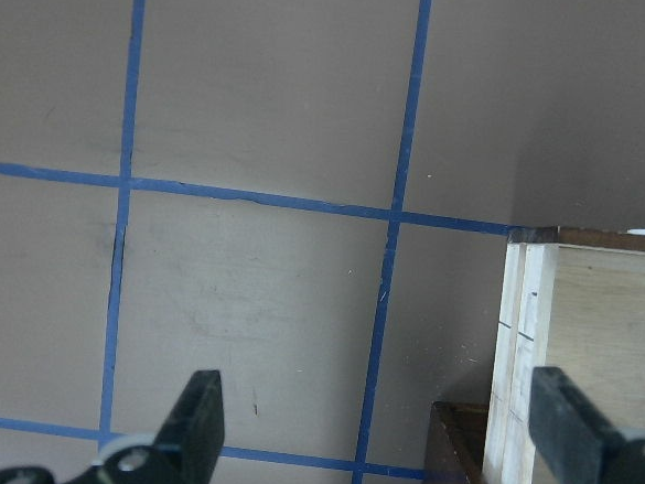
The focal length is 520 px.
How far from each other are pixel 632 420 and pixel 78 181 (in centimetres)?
46.6

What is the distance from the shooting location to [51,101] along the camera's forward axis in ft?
1.481

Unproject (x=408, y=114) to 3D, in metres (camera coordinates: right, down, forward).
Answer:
(0.074, -0.110, 0.443)

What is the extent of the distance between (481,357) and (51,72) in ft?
1.482

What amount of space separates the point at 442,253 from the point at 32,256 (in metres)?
0.364

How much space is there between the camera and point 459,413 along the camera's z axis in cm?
44.5

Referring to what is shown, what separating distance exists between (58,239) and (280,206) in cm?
19.8

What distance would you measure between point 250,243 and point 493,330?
232mm

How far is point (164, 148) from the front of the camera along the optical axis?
0.452m

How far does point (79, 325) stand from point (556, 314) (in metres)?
0.397

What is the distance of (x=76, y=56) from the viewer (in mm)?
447

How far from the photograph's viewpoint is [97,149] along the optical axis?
0.454 m

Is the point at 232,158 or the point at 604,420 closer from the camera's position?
the point at 604,420

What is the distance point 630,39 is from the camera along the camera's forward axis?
0.432 meters

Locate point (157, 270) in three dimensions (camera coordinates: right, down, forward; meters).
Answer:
(-0.147, 0.026, 0.463)

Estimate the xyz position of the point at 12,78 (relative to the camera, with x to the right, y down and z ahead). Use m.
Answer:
(-0.265, -0.140, 0.450)

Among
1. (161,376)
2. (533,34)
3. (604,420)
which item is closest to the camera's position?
(604,420)

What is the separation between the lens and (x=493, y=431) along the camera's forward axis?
1.132 feet

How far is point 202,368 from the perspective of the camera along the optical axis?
19.03 inches

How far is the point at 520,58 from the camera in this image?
0.436 m

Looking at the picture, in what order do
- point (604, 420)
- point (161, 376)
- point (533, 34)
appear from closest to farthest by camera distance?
point (604, 420) < point (533, 34) < point (161, 376)

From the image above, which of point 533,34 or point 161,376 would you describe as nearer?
point 533,34

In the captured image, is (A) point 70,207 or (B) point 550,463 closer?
(B) point 550,463
